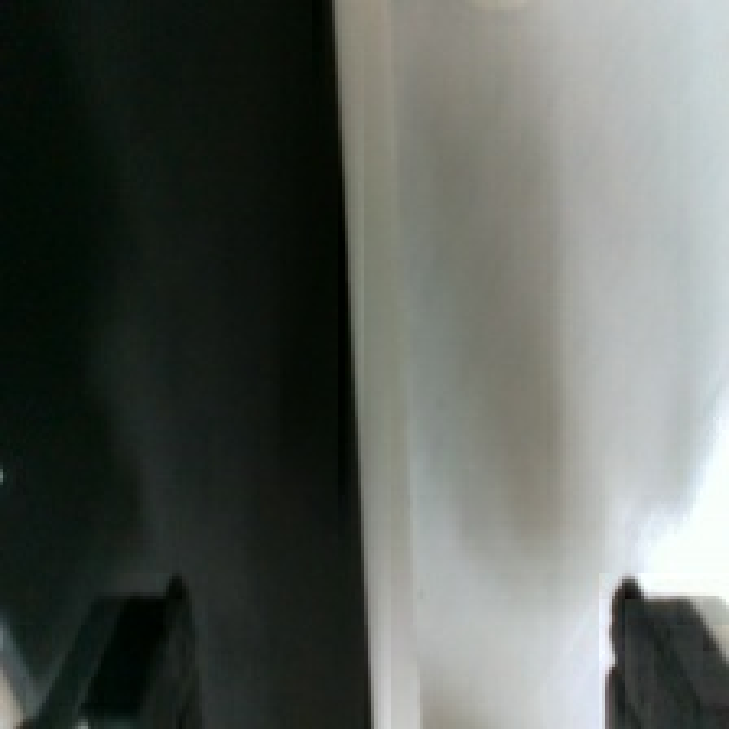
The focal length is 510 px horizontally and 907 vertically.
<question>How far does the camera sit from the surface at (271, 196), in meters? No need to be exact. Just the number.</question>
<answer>0.09</answer>
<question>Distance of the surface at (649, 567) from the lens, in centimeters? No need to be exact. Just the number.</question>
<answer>10</answer>
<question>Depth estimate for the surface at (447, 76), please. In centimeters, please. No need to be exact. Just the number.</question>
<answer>9</answer>
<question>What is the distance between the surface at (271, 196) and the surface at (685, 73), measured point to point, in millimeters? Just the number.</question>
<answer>72</answer>
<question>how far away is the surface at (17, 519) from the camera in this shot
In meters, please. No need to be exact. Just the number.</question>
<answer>0.09</answer>
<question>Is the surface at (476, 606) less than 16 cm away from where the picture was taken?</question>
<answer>Yep.</answer>
